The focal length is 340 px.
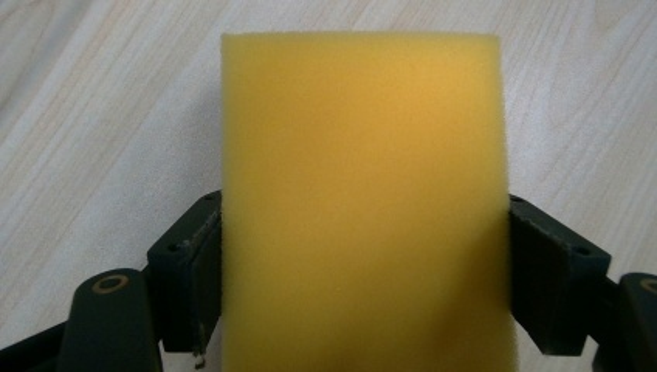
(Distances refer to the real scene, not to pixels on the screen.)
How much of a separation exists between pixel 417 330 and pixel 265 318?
33 mm

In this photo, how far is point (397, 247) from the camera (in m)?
0.071

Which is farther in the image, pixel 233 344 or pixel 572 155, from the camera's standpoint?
pixel 572 155

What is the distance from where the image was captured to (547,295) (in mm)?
68

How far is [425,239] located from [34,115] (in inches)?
4.84

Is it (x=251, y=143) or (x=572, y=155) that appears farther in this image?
(x=572, y=155)

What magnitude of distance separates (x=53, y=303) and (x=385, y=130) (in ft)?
0.364

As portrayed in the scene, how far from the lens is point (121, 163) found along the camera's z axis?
0.349 feet

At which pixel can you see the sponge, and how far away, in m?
(360,203), 0.071 m

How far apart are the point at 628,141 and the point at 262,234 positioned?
136 mm

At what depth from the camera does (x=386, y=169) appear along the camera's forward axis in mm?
71

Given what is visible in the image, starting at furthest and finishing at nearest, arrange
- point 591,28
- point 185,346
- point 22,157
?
point 591,28
point 22,157
point 185,346

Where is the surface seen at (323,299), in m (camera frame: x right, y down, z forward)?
(-0.001, 0.024, 0.071)

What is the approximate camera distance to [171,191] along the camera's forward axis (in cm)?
10.7

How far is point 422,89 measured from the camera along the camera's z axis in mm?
71

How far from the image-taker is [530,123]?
11.9cm

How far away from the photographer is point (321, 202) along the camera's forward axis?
0.071 metres

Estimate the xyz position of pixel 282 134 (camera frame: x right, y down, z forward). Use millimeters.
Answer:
(-9, -11, 71)
